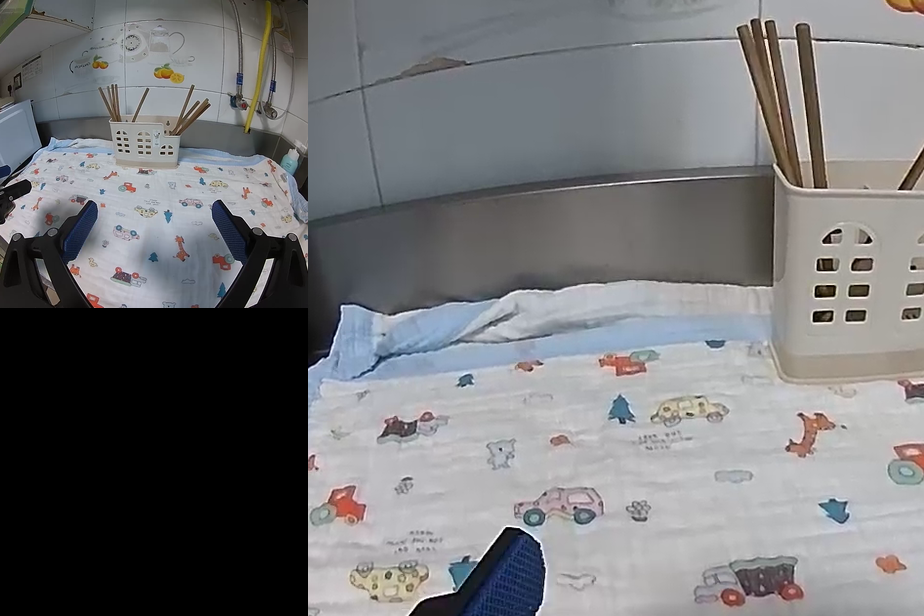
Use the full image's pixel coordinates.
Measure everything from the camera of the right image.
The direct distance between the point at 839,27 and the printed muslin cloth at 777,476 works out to 13.7 in.
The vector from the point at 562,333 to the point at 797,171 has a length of 8.9 in.
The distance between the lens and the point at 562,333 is 19.2 in.
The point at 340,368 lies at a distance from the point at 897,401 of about 17.6 in.
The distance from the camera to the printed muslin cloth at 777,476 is 12.9 in.
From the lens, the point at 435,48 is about 17.6 in away.
